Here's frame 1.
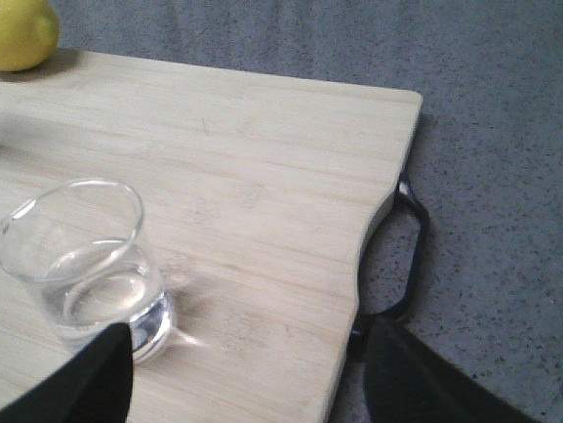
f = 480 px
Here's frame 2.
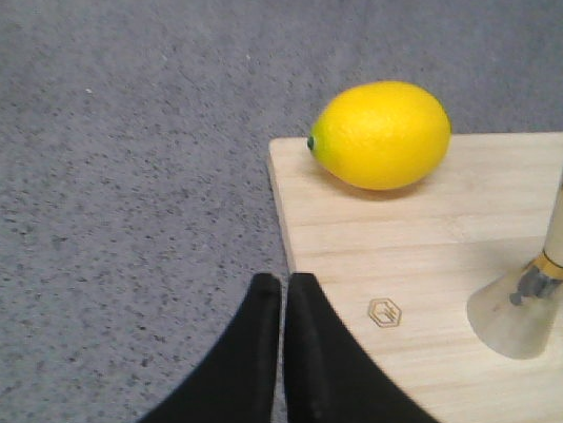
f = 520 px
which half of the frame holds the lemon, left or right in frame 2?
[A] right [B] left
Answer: A
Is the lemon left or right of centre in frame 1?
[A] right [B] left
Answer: B
